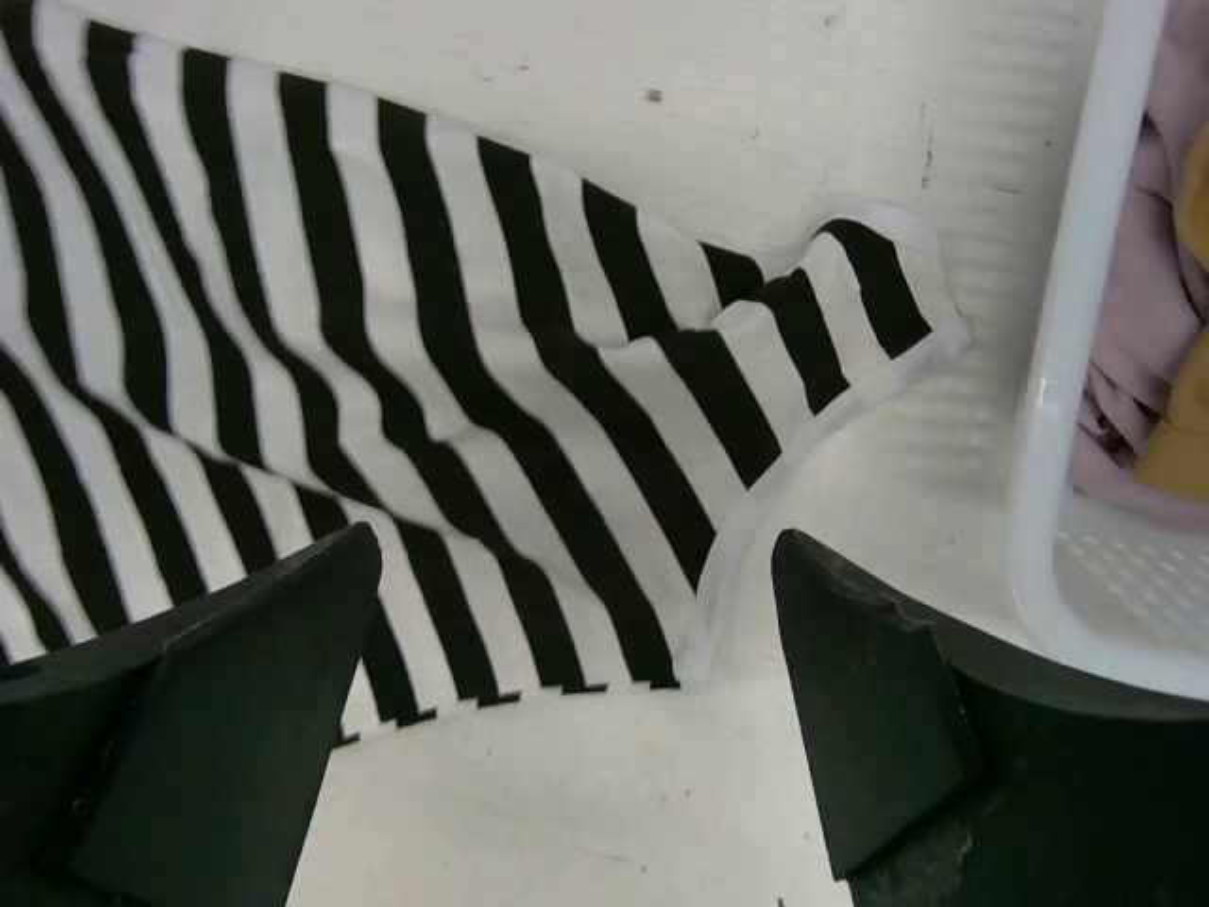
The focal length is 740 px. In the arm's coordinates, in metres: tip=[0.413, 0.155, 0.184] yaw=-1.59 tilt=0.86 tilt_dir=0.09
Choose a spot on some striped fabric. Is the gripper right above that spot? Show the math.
Striped fabric: pixel (299, 307)
Where the gripper would land: (642, 492)
Gap right in the image: about -0.153 m
Gap up in the image: about 0.080 m
Image right, in the arm's axes = (cos(yaw), sin(yaw)) = (cos(-1.59), sin(-1.59)) = (-0.019, -1.000)
Image up, in the arm's axes = (-sin(yaw), cos(yaw)) = (1.000, -0.019)
Move = gap right * image right + gap up * image up = -0.153 * (-0.019, -1.000) + 0.080 * (1.000, -0.019) = (0.083, 0.151) m
New position = tip + move = (0.413, 0.155) + (0.083, 0.151) = (0.496, 0.306) m
Length of the move = sqrt(0.083^2 + 0.151^2) = 0.172 m
Lined up (within 0.02 m)? 0.172 >= 0.02, so no
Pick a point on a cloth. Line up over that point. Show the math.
Cloth: pixel (1157, 297)
Where the gripper would land: (642, 492)
Gap right in the image: about 0.170 m
Gap up in the image: about 0.069 m
Image right, in the arm's axes = (cos(yaw), sin(yaw)) = (cos(-1.59), sin(-1.59)) = (-0.019, -1.000)
Image up, in the arm's axes = (-sin(yaw), cos(yaw)) = (1.000, -0.019)
Move = gap right * image right + gap up * image up = 0.170 * (-0.019, -1.000) + 0.069 * (1.000, -0.019) = (0.066, -0.171) m
New position = tip + move = (0.413, 0.155) + (0.066, -0.171) = (0.479, -0.016) m
Length of the move = sqrt(0.066^2 + (-0.171)^2) = 0.183 m
Lined up to begin with (within 0.02 m)? 0.183 >= 0.02, so no
